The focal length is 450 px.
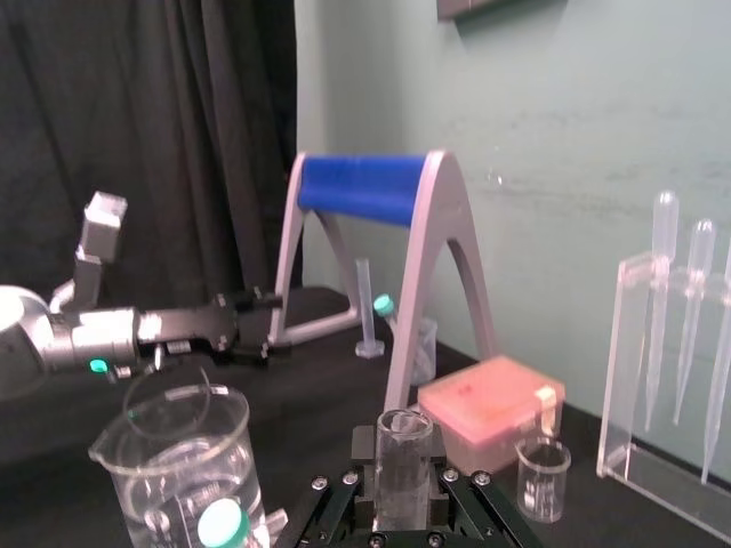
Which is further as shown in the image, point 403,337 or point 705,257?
point 403,337

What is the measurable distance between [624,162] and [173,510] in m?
0.679

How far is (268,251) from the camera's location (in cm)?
102.6

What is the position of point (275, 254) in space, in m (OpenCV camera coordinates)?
(-0.217, -0.063, 1.036)

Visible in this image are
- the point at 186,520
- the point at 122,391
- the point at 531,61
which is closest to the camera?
the point at 186,520

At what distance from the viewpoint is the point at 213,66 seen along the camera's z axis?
92.5 centimetres

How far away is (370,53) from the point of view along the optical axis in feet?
3.490

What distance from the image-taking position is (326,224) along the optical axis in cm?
66.8

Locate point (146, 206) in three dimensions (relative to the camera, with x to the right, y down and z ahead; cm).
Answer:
(-58.9, -19.9, 118.0)

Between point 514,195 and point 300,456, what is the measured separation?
1.952 ft

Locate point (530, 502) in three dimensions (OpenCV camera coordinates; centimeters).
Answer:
(12.4, 17.2, 34.6)

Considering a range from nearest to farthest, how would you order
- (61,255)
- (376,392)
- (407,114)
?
(376,392) < (407,114) < (61,255)

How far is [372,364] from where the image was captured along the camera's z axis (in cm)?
60.5

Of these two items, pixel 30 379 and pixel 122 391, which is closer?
pixel 30 379

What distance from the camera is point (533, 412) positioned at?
405 millimetres

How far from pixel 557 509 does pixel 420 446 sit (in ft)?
0.874

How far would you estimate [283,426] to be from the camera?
0.487 m

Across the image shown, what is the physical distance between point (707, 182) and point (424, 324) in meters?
0.396

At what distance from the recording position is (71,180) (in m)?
1.107

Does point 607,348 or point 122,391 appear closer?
point 122,391

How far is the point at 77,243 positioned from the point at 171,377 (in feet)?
2.497

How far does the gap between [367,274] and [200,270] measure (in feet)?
2.405

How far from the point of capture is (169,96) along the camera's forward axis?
3.515ft
